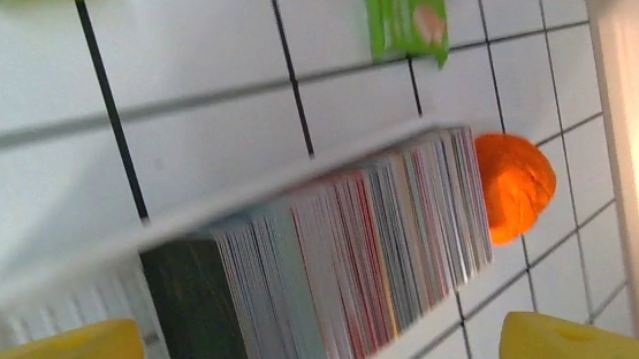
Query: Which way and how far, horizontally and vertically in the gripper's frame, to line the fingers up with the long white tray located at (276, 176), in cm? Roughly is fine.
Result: 2 centimeters left; 4 centimeters down
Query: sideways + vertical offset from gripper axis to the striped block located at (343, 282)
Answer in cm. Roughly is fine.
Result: 1 centimeter right; 6 centimeters down
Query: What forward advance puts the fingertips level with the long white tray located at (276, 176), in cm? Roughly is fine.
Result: about 15 centimeters
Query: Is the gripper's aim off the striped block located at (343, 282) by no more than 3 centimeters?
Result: no
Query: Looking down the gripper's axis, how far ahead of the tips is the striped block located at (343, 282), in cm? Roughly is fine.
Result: about 9 centimeters
